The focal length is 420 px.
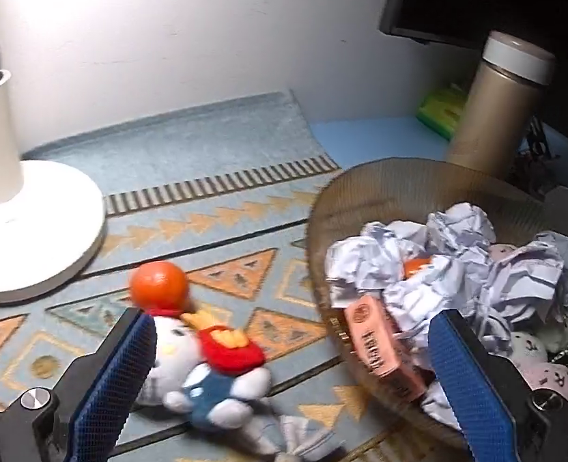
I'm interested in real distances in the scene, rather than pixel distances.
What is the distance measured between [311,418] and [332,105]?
0.412 m

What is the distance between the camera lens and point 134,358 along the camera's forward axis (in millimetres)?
100

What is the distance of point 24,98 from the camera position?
31.8 centimetres

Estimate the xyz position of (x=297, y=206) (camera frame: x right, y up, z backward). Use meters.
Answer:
(0.012, 0.023, -0.392)

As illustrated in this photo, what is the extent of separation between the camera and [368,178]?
32.9 cm

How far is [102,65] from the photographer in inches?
13.53

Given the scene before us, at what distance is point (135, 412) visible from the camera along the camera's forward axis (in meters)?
0.212

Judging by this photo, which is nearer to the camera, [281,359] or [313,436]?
[313,436]

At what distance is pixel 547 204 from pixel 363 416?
165mm

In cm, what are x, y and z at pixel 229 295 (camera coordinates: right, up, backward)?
(-3.8, -4.6, -29.4)

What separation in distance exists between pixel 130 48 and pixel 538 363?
42.7 centimetres

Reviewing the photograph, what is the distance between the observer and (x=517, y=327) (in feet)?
0.864

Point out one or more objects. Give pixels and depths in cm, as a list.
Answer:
- white desk lamp (10, 183): 28.6 cm

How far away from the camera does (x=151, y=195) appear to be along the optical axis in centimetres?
36.0

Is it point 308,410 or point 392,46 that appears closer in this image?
point 308,410

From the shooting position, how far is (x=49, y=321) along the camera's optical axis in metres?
0.242

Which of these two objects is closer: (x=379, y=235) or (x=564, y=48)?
(x=379, y=235)

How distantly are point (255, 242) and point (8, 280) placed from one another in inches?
7.66
